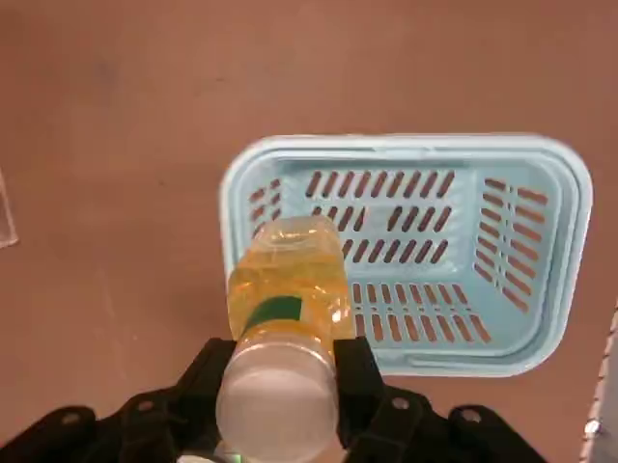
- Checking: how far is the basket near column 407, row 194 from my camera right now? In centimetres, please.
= 50.0
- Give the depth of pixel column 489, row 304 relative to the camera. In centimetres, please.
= 44.2
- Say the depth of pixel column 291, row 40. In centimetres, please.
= 45.4
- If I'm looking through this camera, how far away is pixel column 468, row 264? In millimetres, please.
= 509
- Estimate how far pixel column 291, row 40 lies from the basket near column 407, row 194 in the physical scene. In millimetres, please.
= 243
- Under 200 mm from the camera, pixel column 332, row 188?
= no
